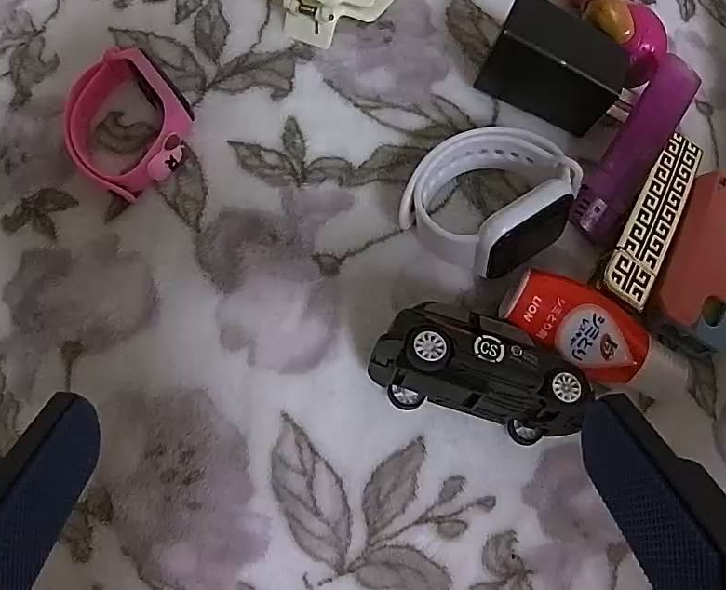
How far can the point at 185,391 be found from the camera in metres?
0.19

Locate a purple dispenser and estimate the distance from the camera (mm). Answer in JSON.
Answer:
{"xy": [642, 134], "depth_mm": 189}

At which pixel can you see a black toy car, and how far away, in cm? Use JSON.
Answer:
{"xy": [479, 384], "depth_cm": 16.6}

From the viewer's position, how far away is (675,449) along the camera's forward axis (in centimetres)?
18.8

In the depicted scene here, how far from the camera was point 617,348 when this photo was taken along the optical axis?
178mm

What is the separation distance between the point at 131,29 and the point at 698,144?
0.26 meters

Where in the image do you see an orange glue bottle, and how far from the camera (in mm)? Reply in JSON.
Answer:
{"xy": [575, 330], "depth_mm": 179}

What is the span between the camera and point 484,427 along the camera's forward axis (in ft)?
0.62

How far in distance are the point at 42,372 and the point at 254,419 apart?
0.274 ft

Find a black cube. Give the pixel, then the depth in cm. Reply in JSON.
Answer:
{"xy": [555, 59], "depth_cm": 18.2}

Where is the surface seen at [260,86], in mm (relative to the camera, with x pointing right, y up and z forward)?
(-42, 84, 218)

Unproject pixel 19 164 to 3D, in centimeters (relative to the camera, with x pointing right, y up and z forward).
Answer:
(-14.7, 5.3, 20.8)

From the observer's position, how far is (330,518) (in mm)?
181

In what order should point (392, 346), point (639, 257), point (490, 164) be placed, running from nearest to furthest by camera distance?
point (392, 346) < point (639, 257) < point (490, 164)

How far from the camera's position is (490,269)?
190 mm

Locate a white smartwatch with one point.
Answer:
(492, 201)

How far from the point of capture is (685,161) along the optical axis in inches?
7.85

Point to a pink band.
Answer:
(120,126)

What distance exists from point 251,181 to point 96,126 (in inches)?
2.96

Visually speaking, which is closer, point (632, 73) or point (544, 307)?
point (544, 307)

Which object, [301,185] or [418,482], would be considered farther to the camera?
[301,185]

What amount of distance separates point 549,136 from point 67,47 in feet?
0.72

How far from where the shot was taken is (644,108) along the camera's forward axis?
0.615 ft
